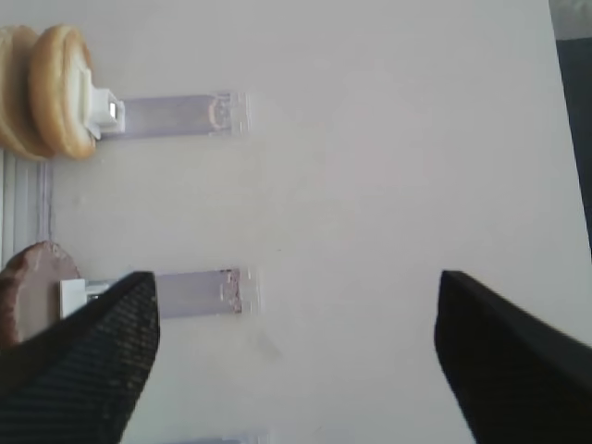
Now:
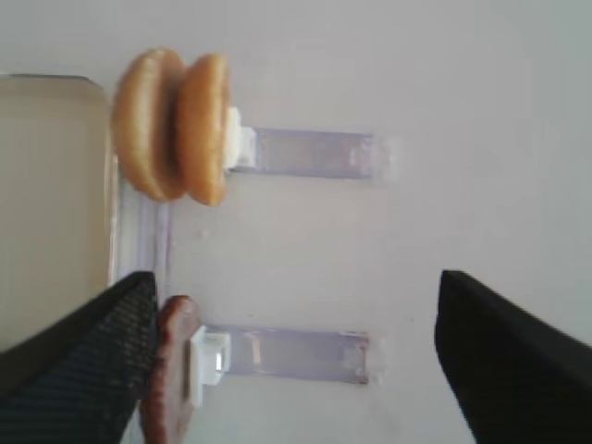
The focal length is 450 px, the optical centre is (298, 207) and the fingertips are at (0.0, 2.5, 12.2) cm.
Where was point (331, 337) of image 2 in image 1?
[207, 274]
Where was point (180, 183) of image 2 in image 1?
[40, 140]
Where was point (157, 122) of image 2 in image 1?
[9, 83]
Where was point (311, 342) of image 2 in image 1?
[188, 282]
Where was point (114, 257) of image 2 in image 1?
out of view
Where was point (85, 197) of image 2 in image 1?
out of view
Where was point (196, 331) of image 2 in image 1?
[72, 279]
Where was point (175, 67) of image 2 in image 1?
[29, 37]
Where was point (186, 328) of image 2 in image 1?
[54, 270]
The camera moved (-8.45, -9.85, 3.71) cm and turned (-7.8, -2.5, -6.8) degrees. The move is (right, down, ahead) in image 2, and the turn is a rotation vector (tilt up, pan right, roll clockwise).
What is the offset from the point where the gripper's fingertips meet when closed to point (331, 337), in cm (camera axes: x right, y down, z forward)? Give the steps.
In image 1: (207, 274)
Lens distortion: small
Without the rotation = (207, 274) rotated by (7.8, 2.5, 6.8) degrees = (224, 202)
Shift in y = 202 - 337 = -135 px
Pixels from centre = 202 - 207 = -5 px
Depth = (focal length * move down - pixels from centre * move ahead) / shift = (450 * (-9.85) - (-5) * 3.71) / (-135) = (-4432.5 - (-18.55)) / (-135) = -4413.95 / (-135) = 32.7 cm
Right of the camera = (x - centre x) * depth / focal length = (331 - 298) * 32.7 / 450 = 2.4 cm
Down from the camera = (y - centre y) * depth / focal length = (337 - 207) * 32.7 / 450 = 9.4 cm
From the fingertips = (right, down, depth) - fingertips = (2.4, 9.4, 32.7) - (0.0, 2.5, 12.2) = (2.4, 6.9, 20.5) cm
Between the fingers? no
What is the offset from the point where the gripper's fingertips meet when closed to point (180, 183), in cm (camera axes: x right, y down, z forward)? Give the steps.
In image 1: (40, 140)
Lens distortion: small
Without the rotation = (40, 140) rotated by (7.8, 2.5, 6.8) degrees = (71, 48)
Shift in y = 48 - 183 = -135 px
Pixels from centre = 48 - 207 = -159 px
Depth = (focal length * move down - pixels from centre * move ahead) / shift = (450 * (-9.85) - (-159) * 3.71) / (-135) = (-4432.5 - (-589.89)) / (-135) = -3842.61 / (-135) = 28.5 cm
Right of the camera = (x - centre x) * depth / focal length = (180 - 298) * 28.5 / 450 = -7.5 cm
Down from the camera = (y - centre y) * depth / focal length = (183 - 207) * 28.5 / 450 = -1.5 cm
From the fingertips = (right, down, depth) - fingertips = (-7.5, -1.5, 28.5) - (0.0, 2.5, 12.2) = (-7.5, -4.0, 16.3) cm
Between the fingers? no
